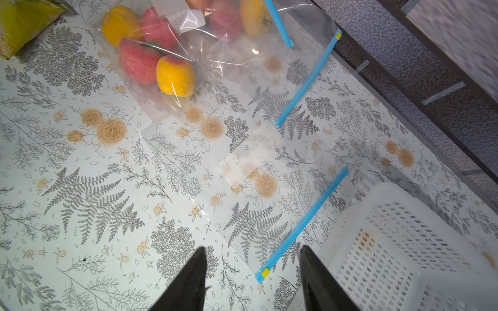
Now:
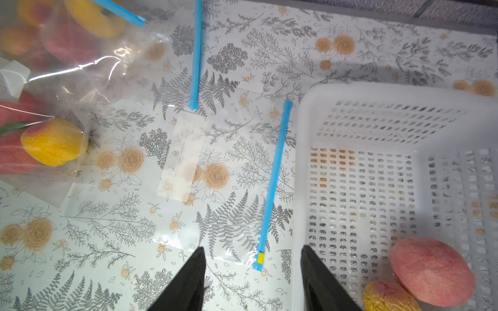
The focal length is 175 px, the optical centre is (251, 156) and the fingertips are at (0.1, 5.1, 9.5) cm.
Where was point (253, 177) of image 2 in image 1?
[292, 206]
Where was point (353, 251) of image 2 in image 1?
out of view
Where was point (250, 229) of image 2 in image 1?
[268, 244]
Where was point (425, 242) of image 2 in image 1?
out of view
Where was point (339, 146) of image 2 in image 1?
[366, 229]
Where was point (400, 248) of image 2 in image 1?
out of view
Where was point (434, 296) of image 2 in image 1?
out of view
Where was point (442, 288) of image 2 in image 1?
out of view
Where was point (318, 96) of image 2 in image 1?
[388, 189]
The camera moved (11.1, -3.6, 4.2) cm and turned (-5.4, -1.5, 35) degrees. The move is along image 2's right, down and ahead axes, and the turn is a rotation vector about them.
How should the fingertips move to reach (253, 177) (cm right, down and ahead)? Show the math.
In image 1: (292, 206)
Lens distortion: small
Without the rotation = (292, 206) rotated by (5.4, 1.5, -35) degrees = (312, 157)
Disparity in x = 312 - 253 = 59 px
Pixels from centre = 312 - 251 = 61 px
Depth = (focal length × move right - pixels from centre × move ahead) / disparity = (175 × 11.1 - 61 × 4.2) / 59 = (1942.5 - 256.2) / 59 = 1686.3 / 59 = 28.6 cm
Right of the camera ≈ 0.3 cm
Down from the camera ≈ 3.1 cm
From the fingertips = (right, down, depth) - fingertips = (0.3, 3.1, 28.6) - (0.1, 5.1, 9.5) = (0.2, -2.0, 19.1) cm
Would closing now pinch that exact spot? no
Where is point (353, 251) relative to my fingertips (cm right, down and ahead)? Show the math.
In image 1: out of view, so can't triangulate
Depth ≈ 27.3 cm
Right of the camera ≈ 16.0 cm
Down from the camera ≈ 13.9 cm
From the fingertips = (right, down, depth) - fingertips = (16.0, 13.9, 27.3) - (0.1, 5.1, 9.5) = (15.9, 8.8, 17.8) cm
Would closing now pinch that exact spot? no
